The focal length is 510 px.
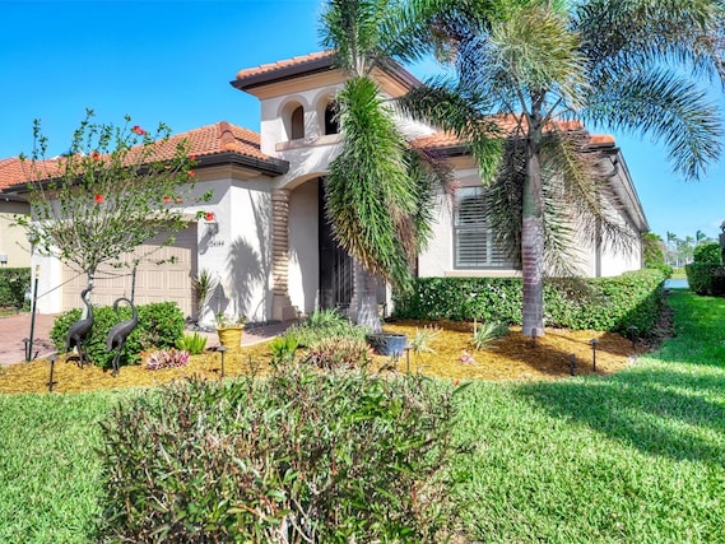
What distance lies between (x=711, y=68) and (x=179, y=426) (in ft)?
33.2

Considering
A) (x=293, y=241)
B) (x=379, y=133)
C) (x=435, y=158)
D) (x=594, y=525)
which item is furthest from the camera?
(x=293, y=241)

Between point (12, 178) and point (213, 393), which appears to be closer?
point (213, 393)

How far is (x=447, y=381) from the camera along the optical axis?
6.72m

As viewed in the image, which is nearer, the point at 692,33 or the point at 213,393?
the point at 213,393

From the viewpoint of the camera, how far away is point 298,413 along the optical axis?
7.96 ft

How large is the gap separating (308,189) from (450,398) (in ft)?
43.5

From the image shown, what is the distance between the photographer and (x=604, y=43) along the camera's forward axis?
936 cm

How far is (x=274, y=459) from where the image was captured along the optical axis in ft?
6.93

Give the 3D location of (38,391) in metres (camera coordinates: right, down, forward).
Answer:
(-4.48, 1.66, 6.88)

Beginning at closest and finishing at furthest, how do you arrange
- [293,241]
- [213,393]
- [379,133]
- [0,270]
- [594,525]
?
[213,393] → [594,525] → [379,133] → [293,241] → [0,270]

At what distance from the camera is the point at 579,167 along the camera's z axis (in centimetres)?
935

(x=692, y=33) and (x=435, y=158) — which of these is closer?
(x=692, y=33)

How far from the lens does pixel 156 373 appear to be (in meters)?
7.75

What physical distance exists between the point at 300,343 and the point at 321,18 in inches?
255

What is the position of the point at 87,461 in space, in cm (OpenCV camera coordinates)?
(-232, 160, 420)

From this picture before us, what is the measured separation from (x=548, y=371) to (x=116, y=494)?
276 inches

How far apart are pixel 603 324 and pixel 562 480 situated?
7.95 meters

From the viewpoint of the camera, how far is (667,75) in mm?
9282

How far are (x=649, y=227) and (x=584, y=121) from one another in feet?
74.4

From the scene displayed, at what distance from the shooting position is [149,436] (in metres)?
2.21

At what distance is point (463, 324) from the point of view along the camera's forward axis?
467 inches

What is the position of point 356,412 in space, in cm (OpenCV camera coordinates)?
(-3, 70, 253)
